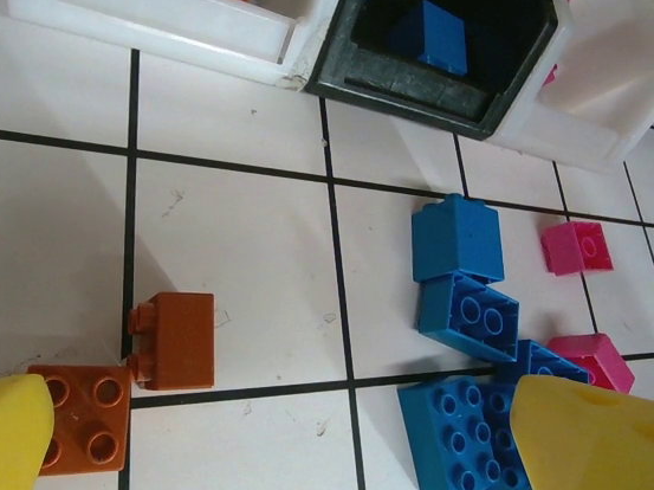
Which direction, left or right, do you sweep the orange-brown lego at (90, 395) to get it closer to the gripper, as the camera sees it? right
Which direction should the orange-brown lego at (90, 395) be nudged, left or right, to bring it sideways toward the blue lego at (447, 431) in the picture? right
